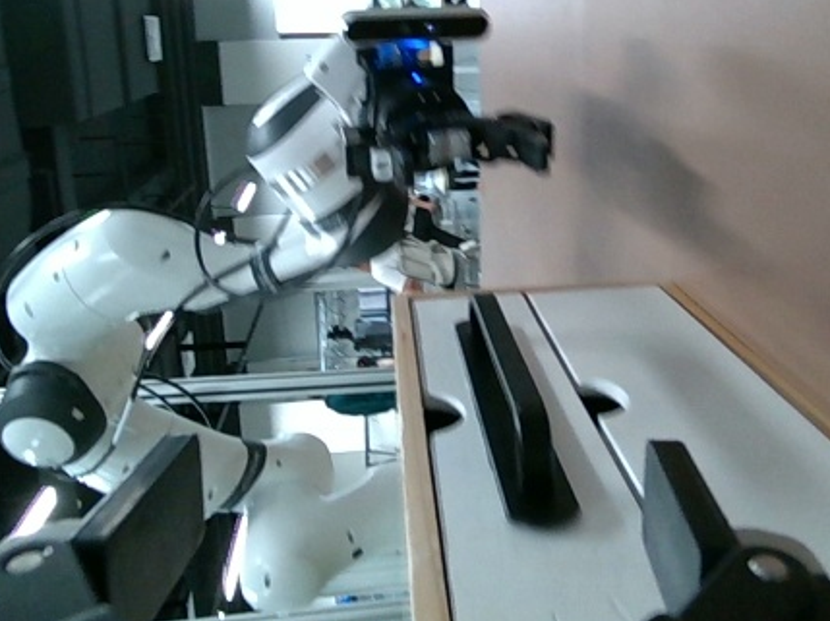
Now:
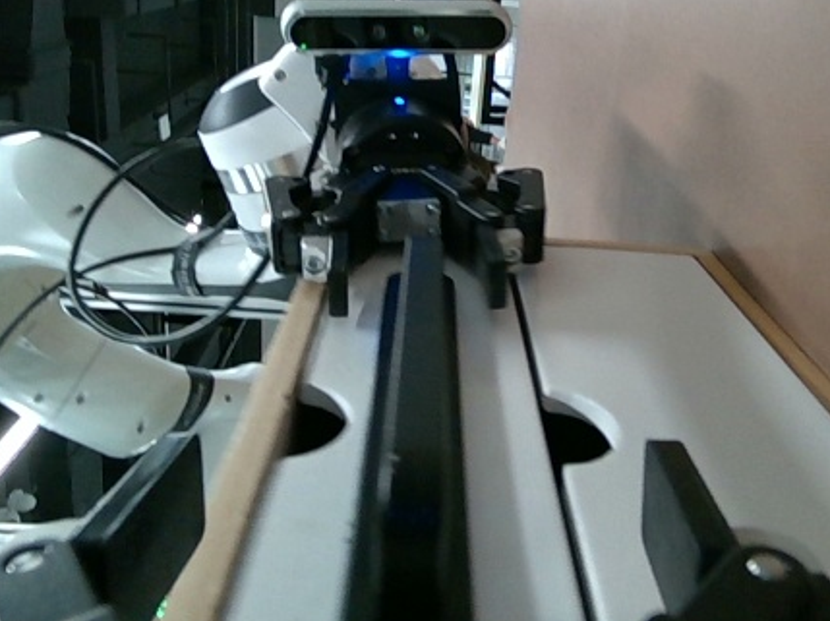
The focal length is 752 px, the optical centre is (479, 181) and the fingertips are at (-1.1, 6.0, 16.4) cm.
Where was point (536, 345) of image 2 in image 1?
[565, 356]
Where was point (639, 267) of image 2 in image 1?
[622, 299]
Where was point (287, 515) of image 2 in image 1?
[447, 459]
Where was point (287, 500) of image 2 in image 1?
[446, 452]
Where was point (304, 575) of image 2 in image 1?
[473, 483]
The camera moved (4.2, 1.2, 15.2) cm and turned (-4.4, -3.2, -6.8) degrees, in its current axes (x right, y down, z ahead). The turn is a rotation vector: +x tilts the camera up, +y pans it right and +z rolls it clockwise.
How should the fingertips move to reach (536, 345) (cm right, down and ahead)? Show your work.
Same point in image 1: (565, 356)
Lens distortion: small
With the camera's turn undone = (565, 356) rotated by (4.4, 3.2, 6.8) degrees = (588, 309)
Shift in x = 588 - 536 = 52 px
Pixels from centre = 588 - 479 = 109 px
Depth = (focal length * move right - pixels from centre * move ahead) / shift = (752 * 4.2 - 109 * 15.2) / 52 = (3158.4 - 1656.8) / 52 = 1501.6 / 52 = 28.9 cm
Right of the camera = (x - centre x) * depth / focal length = (536 - 479) * 28.9 / 752 = 2.2 cm
Down from the camera = (y - centre y) * depth / focal length = (345 - 181) * 28.9 / 752 = 6.3 cm
From the fingertips = (right, down, depth) - fingertips = (2.2, 6.3, 28.9) - (-1.1, 6.0, 16.4) = (3.3, 0.3, 12.5) cm
Between the fingers? no
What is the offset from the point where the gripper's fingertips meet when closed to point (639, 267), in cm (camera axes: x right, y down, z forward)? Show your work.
Same point in image 1: (622, 299)
Lens distortion: small
With the camera's turn undone = (622, 299) rotated by (4.4, 3.2, 6.8) degrees = (653, 260)
Shift in x = 653 - 639 = 14 px
Pixels from centre = 653 - 479 = 174 px
Depth = (focal length * move right - pixels from centre * move ahead) / shift = (752 * 4.2 - 174 * 15.2) / 14 = (3158.4 - 2644.8) / 14 = 513.6 / 14 = 36.7 cm
Right of the camera = (x - centre x) * depth / focal length = (639 - 479) * 36.7 / 752 = 7.8 cm
Down from the camera = (y - centre y) * depth / focal length = (267 - 181) * 36.7 / 752 = 4.2 cm
From the fingertips = (right, down, depth) - fingertips = (7.8, 4.2, 36.7) - (-1.1, 6.0, 16.4) = (8.9, -1.8, 20.3) cm
Between the fingers? no
